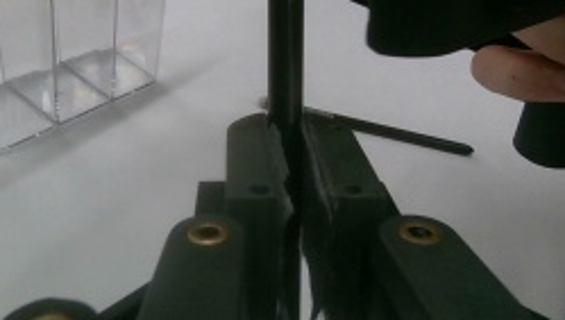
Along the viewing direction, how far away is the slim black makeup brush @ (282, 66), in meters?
0.090 meters.

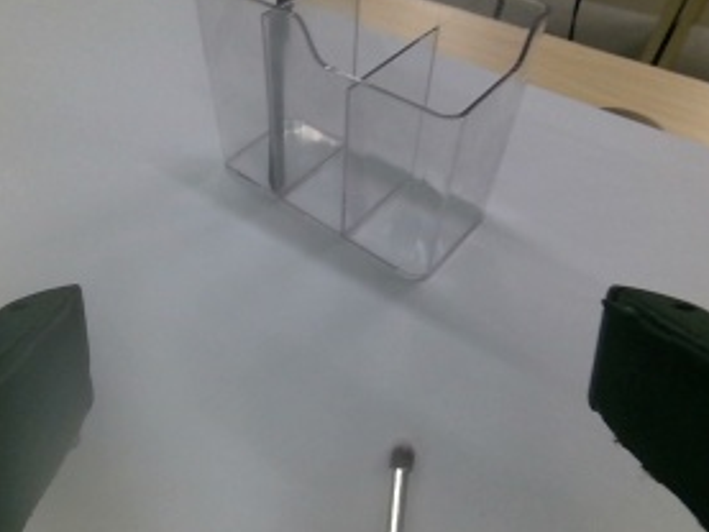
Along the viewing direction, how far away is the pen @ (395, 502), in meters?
0.185 meters.

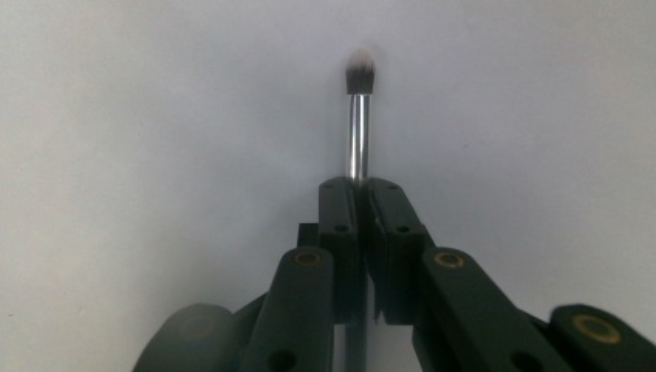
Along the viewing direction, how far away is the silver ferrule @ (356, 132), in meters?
0.098 meters.

